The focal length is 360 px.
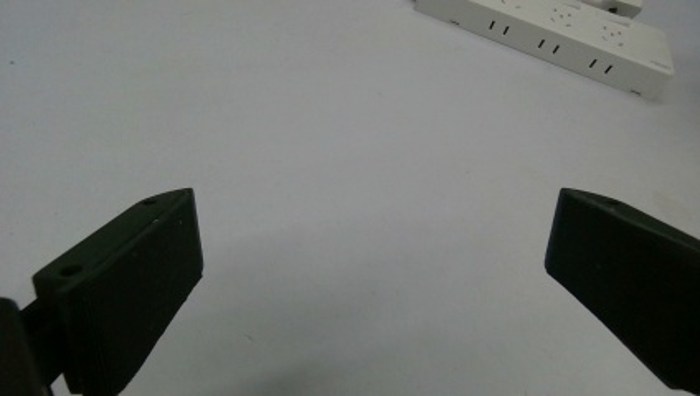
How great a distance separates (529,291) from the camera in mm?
168

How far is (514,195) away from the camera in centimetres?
20.4

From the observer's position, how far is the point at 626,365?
0.505 ft

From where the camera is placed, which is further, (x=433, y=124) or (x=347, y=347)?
(x=433, y=124)

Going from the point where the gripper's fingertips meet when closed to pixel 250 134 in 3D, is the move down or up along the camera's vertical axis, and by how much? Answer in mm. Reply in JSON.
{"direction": "up", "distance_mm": 37}

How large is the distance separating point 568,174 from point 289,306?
0.617 feet

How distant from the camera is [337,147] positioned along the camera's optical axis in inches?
8.01

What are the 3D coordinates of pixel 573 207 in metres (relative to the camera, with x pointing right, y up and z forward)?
(0.054, -0.002, 0.086)

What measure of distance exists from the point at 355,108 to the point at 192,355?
0.162 metres

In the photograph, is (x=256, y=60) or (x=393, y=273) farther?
(x=256, y=60)

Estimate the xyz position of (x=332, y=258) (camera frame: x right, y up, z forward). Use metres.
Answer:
(-0.008, -0.027, 0.162)

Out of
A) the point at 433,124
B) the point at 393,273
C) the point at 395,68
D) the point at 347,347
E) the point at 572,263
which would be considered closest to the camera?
the point at 572,263

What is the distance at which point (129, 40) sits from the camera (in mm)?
230

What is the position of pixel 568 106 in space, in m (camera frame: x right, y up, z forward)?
(0.165, 0.069, 0.268)

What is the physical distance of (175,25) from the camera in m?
0.248

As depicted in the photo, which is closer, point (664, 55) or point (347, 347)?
point (347, 347)

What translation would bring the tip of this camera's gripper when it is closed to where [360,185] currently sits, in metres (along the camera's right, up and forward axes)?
(-0.004, 0.009, 0.078)

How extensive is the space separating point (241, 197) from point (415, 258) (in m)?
0.088

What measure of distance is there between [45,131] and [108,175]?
45 mm

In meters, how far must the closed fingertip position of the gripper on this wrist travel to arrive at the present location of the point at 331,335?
0.063

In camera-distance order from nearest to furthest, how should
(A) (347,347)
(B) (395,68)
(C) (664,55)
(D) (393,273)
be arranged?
1. (A) (347,347)
2. (D) (393,273)
3. (B) (395,68)
4. (C) (664,55)

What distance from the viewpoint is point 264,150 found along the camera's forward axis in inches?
7.60

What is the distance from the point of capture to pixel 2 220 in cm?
14.7

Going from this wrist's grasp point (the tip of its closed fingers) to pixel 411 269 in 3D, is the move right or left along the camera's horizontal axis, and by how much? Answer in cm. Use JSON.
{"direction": "right", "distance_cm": 1.9}

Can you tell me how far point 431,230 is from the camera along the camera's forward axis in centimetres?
18.0

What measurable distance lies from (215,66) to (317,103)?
0.233ft

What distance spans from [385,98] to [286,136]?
0.076 m
